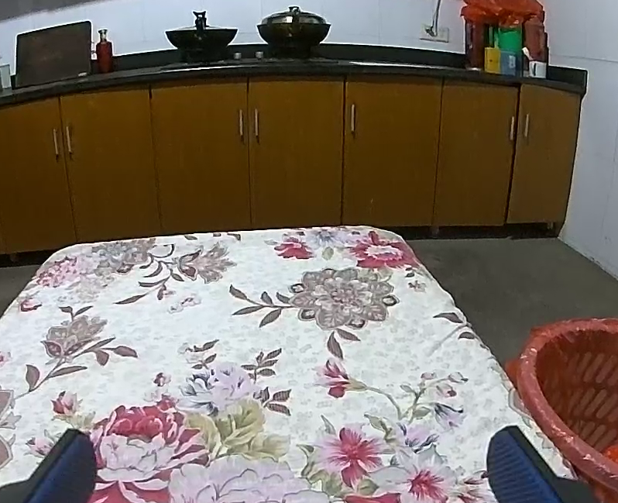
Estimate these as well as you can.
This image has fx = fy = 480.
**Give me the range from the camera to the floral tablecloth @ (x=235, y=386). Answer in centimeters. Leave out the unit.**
40.6

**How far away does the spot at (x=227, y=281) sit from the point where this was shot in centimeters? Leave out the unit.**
60.0

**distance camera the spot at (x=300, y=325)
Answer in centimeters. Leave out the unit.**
50.5

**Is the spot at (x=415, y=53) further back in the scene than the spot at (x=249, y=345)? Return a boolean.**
True

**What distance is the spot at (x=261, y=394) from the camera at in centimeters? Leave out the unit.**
39.3

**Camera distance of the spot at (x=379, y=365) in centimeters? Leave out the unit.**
43.4

